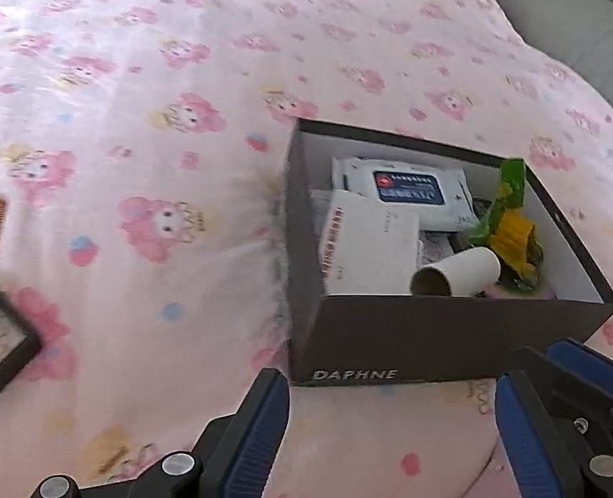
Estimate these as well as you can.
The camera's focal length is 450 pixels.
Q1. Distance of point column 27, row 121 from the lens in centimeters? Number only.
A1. 44.7

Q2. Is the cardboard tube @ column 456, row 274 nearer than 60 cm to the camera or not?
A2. yes

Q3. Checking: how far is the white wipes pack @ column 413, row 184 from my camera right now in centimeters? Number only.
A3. 45.7

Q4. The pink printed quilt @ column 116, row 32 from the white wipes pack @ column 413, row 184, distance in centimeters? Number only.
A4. 54.5

